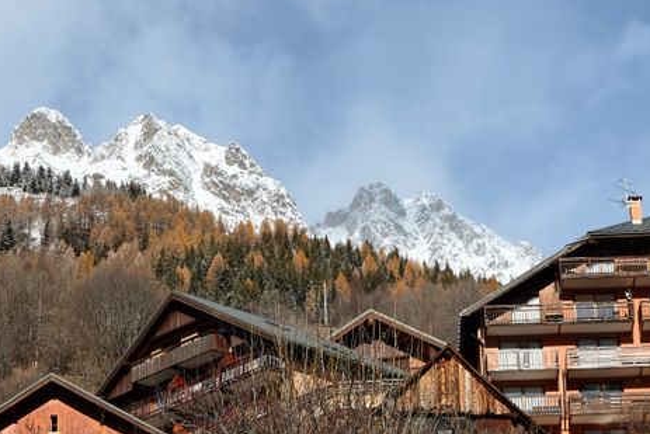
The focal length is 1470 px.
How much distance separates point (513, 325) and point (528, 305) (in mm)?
1122

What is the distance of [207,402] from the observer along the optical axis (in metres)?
41.2

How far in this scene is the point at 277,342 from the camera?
1390 inches

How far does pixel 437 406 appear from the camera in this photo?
117 feet

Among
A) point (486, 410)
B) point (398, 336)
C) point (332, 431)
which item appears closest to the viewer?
point (332, 431)

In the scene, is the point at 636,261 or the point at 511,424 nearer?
the point at 511,424

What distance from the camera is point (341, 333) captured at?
4891cm

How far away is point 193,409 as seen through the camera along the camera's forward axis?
131ft

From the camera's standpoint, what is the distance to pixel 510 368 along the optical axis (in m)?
60.7

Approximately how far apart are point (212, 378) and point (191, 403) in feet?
22.4

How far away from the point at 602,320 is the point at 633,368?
234 centimetres

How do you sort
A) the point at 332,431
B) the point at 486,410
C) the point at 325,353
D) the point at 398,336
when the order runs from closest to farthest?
the point at 332,431 → the point at 325,353 → the point at 486,410 → the point at 398,336

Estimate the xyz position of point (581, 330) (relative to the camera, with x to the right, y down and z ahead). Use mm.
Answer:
(10897, 4830, 61879)

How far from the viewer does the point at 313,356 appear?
119ft

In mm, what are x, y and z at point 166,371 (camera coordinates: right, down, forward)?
(-6202, 6051, 57749)

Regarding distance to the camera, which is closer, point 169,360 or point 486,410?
point 486,410

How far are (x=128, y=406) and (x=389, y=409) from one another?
1410 inches

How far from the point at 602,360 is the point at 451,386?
2013 centimetres

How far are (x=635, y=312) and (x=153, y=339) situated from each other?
20248mm

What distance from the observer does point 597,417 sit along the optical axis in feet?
193

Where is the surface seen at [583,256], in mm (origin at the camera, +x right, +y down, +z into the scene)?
(11012, 1682, 62169)

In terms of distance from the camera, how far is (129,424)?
43.6m
